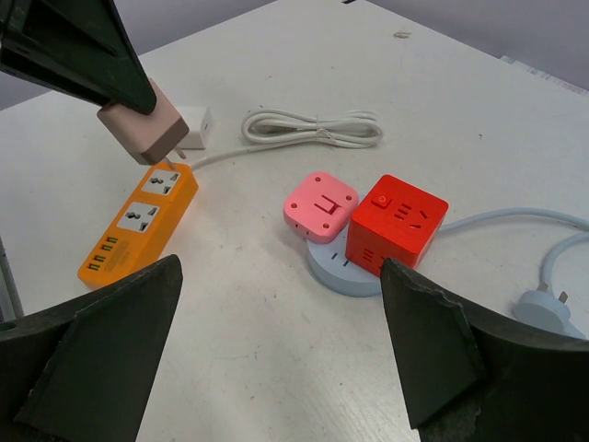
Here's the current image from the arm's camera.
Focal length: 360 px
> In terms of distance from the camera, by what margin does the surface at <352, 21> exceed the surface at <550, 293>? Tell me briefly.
Just about 328 millimetres.
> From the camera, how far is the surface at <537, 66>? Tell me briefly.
548 millimetres or so.
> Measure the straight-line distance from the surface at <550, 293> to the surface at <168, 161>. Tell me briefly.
Best guess: 410 millimetres.
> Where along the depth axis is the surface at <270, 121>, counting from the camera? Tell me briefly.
Roughly 434 millimetres from the viewpoint.
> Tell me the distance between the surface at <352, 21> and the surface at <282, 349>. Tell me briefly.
Close to 595 millimetres.
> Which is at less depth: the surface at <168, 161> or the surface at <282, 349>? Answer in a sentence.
The surface at <282, 349> sits closer.
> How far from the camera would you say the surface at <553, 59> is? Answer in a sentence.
That's 525 millimetres.
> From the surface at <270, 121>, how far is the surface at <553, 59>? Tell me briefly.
Just about 437 millimetres.
